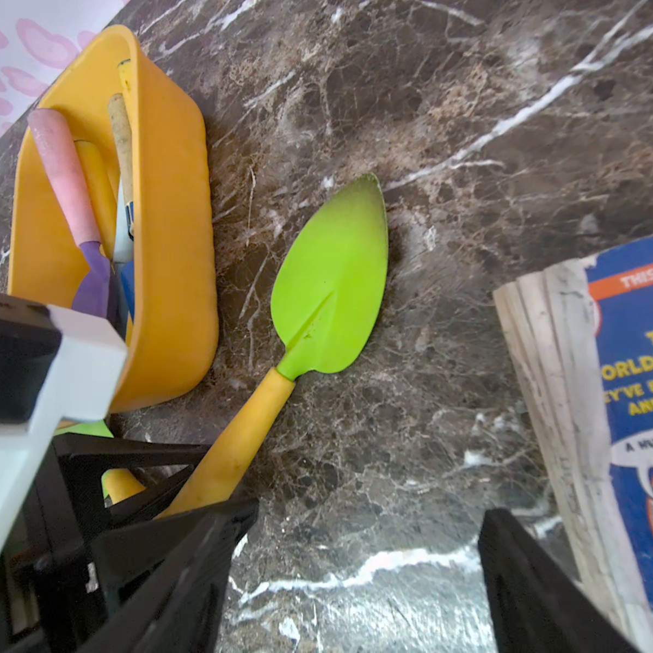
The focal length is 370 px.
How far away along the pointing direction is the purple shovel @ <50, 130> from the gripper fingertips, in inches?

9.8 inches.

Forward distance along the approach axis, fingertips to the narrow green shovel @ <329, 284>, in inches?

4.9 inches.

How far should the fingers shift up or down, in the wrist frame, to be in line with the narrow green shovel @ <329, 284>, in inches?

Up by 0.7 inches.

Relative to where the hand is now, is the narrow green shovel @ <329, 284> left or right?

Left.

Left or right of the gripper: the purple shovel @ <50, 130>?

Left.

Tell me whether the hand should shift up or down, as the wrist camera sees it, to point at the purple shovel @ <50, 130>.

Up.

